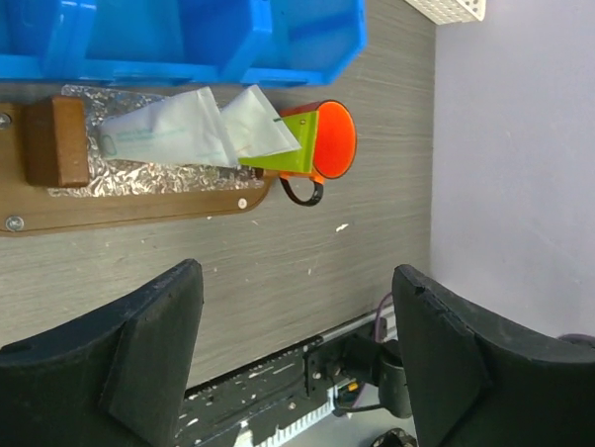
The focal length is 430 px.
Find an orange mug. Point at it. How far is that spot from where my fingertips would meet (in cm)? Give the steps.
Where the fingertips would meet: at (296, 271), depth ~ 14.9 cm
Orange mug: at (333, 153), depth ~ 51.5 cm
Forward = object depth - fingertip depth = 51.5 - 14.9 = 36.6 cm
Right of the fingertips ~ 3.9 cm
Down from the fingertips ~ -9.8 cm
Distance = sqrt(forward**2 + right**2 + down**2) = sqrt(36.6**2 + 3.9**2 + (-9.8)**2) = 38.1 cm
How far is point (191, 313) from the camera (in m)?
0.133
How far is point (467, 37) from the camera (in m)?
0.789
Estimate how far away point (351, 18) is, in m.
0.467
